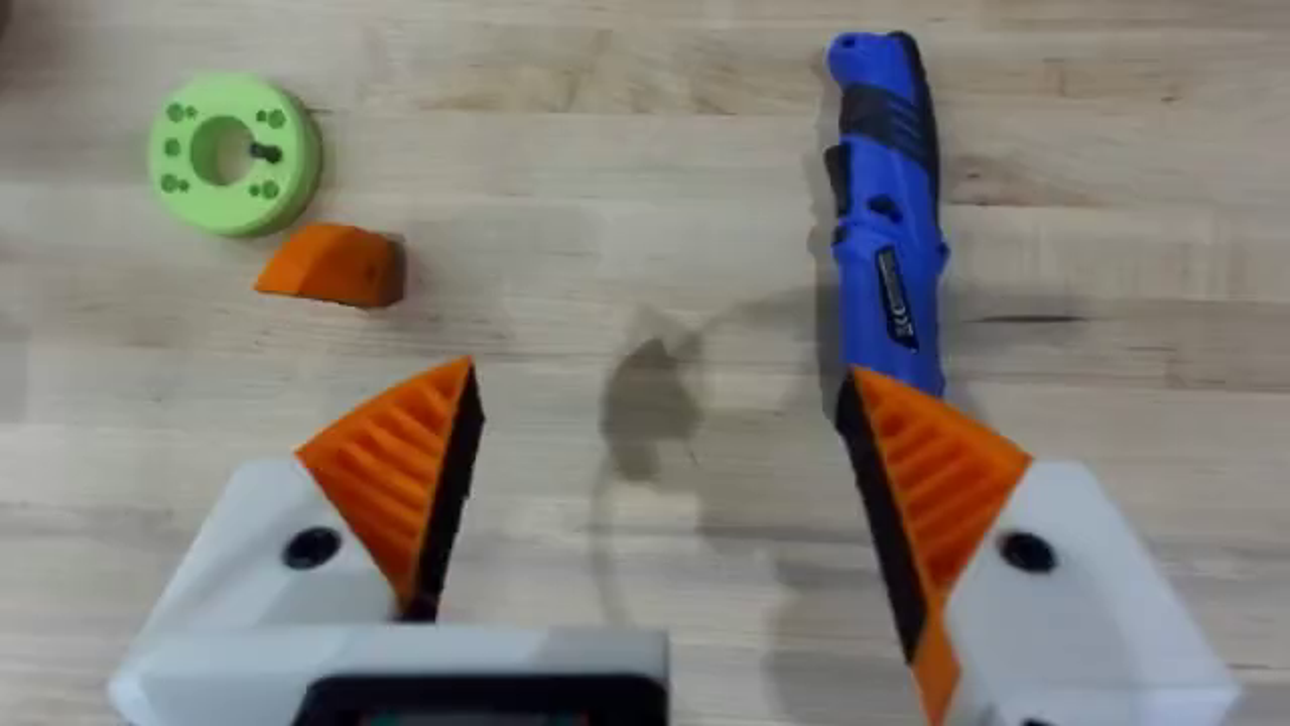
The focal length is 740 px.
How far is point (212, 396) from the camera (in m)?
0.42
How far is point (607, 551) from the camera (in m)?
0.40
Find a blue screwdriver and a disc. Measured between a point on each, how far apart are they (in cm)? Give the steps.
Blue screwdriver: at (887, 202), depth ≈ 35.2 cm
Disc: at (234, 150), depth ≈ 41.3 cm
Gap across the image ≈ 34.9 cm
Depth gap = 41.3 - 35.2 = 6.1 cm
Distance = √(gap across the image² + depth gap²) = √(34.9² + 6.1²) = 35.4 cm
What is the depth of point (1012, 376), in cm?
38.3
